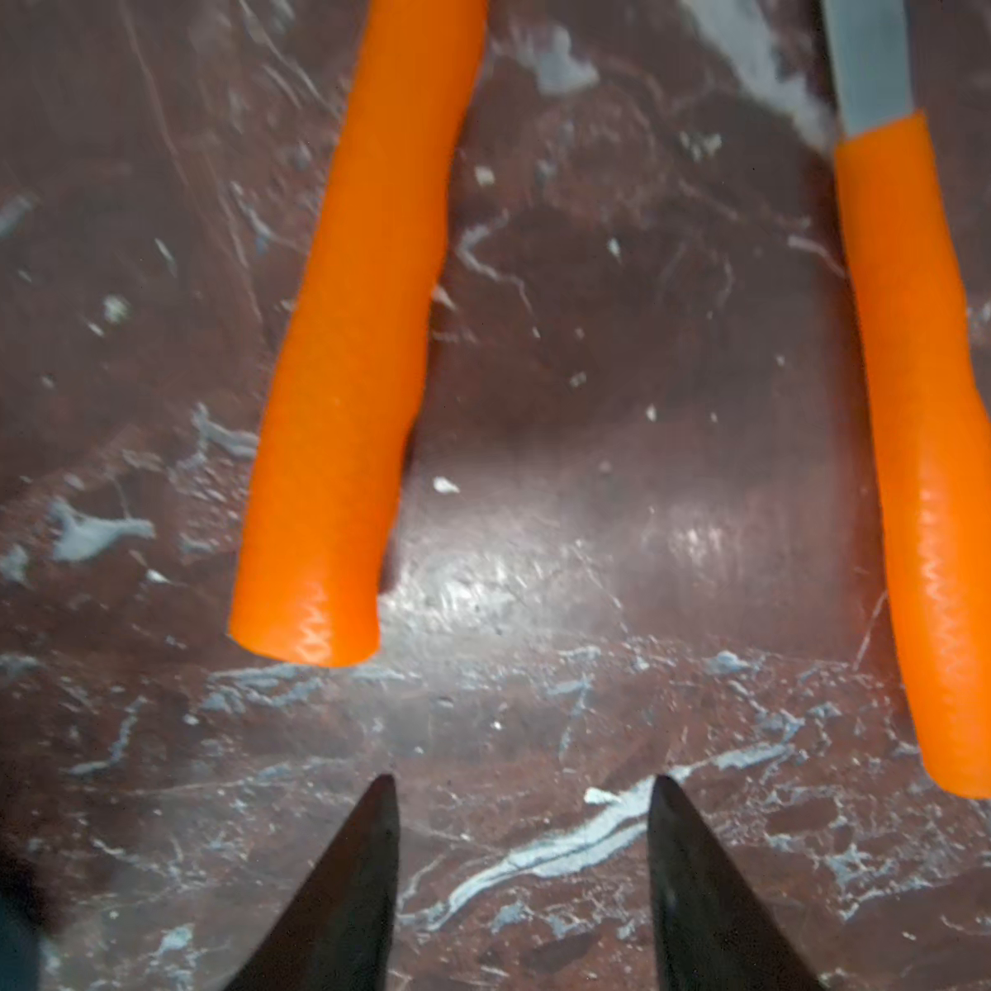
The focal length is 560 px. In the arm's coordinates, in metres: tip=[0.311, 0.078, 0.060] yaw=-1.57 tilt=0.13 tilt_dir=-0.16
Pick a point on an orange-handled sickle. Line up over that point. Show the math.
Orange-handled sickle: at (348, 369)
Where the gripper would land: (521, 629)
Offset right in the picture ≈ -0.033 m
Offset up in the picture ≈ 0.065 m
Picture right, in the arm's axes = (cos(yaw), sin(yaw)) = (cos(-1.57), sin(-1.57)) = (0.001, -1.000)
Picture up, in the arm's axes = (-sin(yaw), cos(yaw)) = (1.000, 0.001)
Move = offset right · picture right + offset up · picture up = -0.033 · (0.001, -1.000) + 0.065 · (1.000, 0.001) = (0.065, 0.033) m
Target = tip + move = (0.311, 0.078) + (0.065, 0.033) = (0.376, 0.111) m
Distance to move = √(0.065² + 0.033²) = 0.073 m
Lined up already (within 0.02 m)? 0.073 ≥ 0.02, so no
